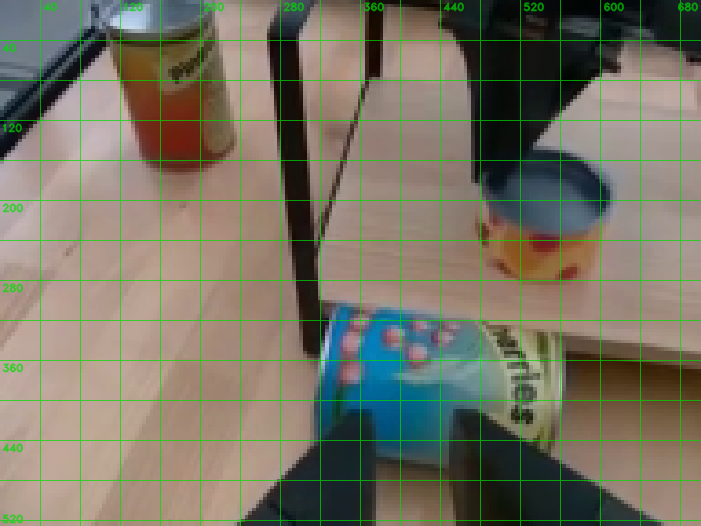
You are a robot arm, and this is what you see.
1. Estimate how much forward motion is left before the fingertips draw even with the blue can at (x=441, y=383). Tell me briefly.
The blue can at (x=441, y=383): 15.8 centimetres.
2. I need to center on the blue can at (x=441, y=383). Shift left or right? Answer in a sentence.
The answer is right.
